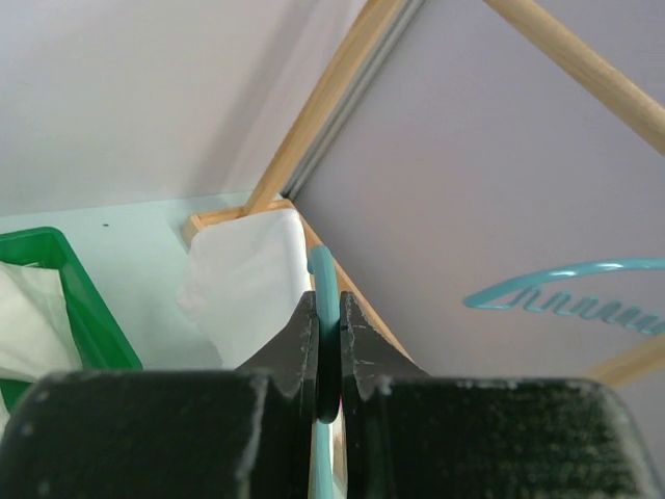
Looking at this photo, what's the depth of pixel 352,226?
90cm.

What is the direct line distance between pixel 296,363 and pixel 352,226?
82cm.

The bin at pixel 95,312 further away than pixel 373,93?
No.

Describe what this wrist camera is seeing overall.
A dark two-fingered gripper at the bottom of the view is holding a thin teal piece upright. Around it are a wooden frame with a white cloth-like sheet at its base, another teal item at the right, and a green container at the left with white material inside. The background is plain pale walls and a light surface.

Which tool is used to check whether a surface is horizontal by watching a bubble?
A spirit level

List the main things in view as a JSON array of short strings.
["dark gripper fingers", "teal piece held in the gripper", "teal hanger", "wooden frame", "white sheet", "green bin", "white material in the bin", "pale walls"]

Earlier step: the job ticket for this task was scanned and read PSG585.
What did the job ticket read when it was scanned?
PSG585

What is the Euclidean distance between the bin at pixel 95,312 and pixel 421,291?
57cm.

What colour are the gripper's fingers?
The gripper's fingers are black or very dark grey.

